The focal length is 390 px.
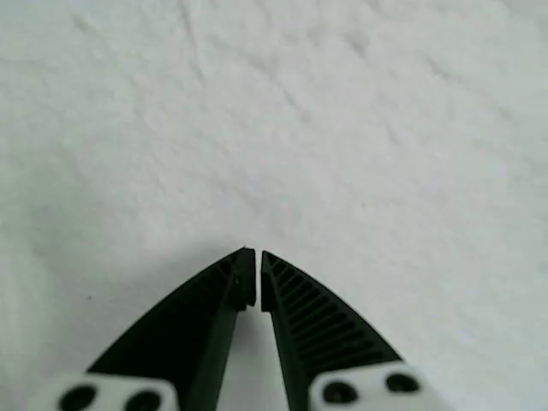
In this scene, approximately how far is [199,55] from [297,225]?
0.081 meters

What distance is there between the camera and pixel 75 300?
0.501ft

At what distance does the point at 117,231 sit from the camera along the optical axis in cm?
15.4

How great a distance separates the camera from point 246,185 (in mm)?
149

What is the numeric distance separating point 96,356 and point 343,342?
10.6 centimetres

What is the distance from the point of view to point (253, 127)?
0.152 meters

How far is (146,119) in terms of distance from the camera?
159 mm

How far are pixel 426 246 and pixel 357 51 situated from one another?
7.8 cm

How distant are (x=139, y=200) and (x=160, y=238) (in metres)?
0.018

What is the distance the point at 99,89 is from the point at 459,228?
0.152m

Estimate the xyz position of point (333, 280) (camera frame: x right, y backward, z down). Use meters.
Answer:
(0.022, -0.139, 0.027)

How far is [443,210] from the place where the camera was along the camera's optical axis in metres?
0.137

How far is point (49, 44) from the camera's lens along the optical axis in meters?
0.171

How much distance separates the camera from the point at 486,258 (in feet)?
0.436

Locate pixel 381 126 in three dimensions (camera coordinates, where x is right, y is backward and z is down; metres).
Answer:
(0.040, -0.145, -0.029)

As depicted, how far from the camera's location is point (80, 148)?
16.2 centimetres

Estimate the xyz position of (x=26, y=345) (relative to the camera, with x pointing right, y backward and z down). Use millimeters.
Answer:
(-98, -153, 56)

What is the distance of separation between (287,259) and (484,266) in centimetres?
6.8
